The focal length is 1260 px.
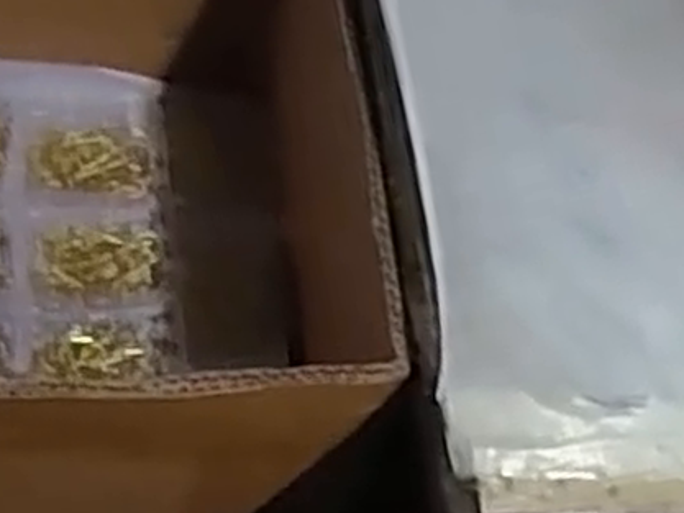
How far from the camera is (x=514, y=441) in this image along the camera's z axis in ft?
1.476

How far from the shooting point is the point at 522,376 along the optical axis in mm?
462

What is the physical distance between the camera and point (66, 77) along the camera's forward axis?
759mm

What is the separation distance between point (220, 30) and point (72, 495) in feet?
1.073

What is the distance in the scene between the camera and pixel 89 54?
0.752 m

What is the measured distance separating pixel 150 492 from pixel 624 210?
0.729 ft

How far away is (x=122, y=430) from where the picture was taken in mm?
467

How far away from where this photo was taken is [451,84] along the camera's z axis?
0.527 metres

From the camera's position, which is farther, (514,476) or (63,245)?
(63,245)

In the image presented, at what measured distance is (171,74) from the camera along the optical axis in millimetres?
773

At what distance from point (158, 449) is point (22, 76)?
13.59 inches

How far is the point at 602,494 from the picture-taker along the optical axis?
0.446 metres

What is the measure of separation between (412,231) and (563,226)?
5.6 cm

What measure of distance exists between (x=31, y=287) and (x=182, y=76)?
171mm

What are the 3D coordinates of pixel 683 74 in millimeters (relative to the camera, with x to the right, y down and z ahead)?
(138, -74, 547)

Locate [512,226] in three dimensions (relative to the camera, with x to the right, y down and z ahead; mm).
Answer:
(63, -11, 490)

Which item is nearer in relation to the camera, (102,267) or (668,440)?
(668,440)

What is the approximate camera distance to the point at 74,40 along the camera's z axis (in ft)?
2.432

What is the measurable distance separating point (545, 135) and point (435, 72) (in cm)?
5.2

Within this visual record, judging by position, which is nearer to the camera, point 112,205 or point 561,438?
point 561,438

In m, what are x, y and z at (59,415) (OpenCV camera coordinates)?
(-0.103, 0.058, 0.453)
